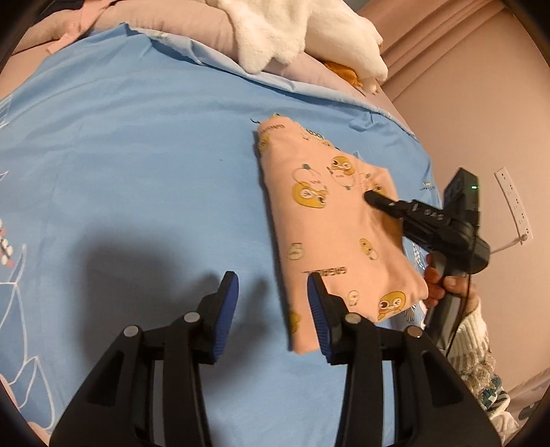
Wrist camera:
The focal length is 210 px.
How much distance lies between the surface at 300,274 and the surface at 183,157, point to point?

13.9 cm

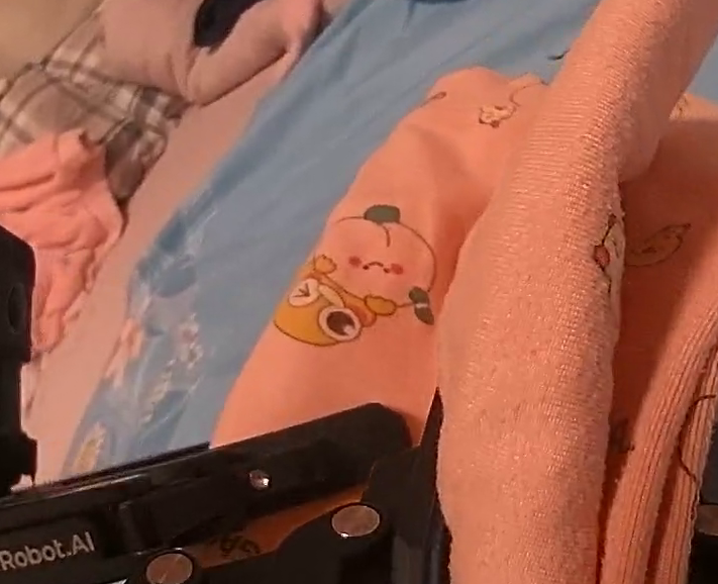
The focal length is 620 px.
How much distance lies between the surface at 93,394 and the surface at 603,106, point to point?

56.5 cm

